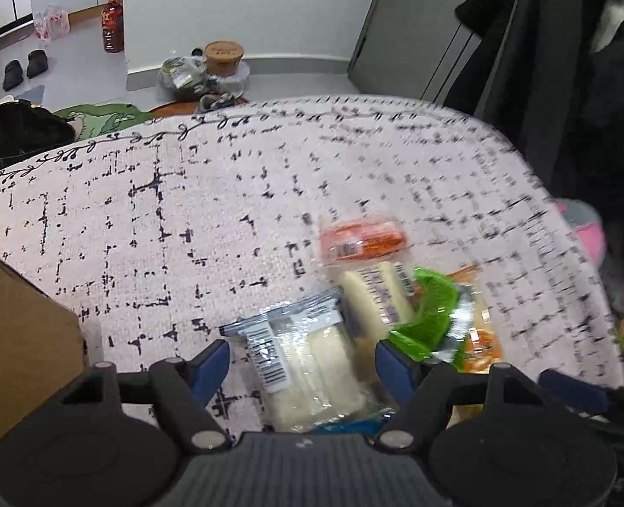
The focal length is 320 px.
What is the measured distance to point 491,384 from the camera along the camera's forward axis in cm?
7.7

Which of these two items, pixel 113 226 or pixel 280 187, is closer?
pixel 113 226

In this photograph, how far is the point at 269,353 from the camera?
0.481 feet

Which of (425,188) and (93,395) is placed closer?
(93,395)

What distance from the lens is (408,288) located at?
182 millimetres

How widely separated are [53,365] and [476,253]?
28.5 cm

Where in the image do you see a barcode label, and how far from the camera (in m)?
(269, 358), 0.146 m

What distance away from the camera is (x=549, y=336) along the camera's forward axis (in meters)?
0.21

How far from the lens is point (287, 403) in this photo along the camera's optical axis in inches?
5.53

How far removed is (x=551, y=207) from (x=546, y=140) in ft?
0.23

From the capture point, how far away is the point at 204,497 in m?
0.04

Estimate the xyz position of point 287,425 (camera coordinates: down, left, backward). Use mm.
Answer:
(81, 11, -137)

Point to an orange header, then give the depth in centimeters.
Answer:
[362,240], 19.7 centimeters

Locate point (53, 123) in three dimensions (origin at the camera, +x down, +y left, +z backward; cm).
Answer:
(-38.8, 73.8, -64.7)

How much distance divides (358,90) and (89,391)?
4.551 ft

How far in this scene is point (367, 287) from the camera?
17.2 cm

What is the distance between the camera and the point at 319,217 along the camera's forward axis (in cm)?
22.2

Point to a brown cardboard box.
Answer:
(21, 330)

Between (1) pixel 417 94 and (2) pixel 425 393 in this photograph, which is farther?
(1) pixel 417 94

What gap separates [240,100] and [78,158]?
86.3cm
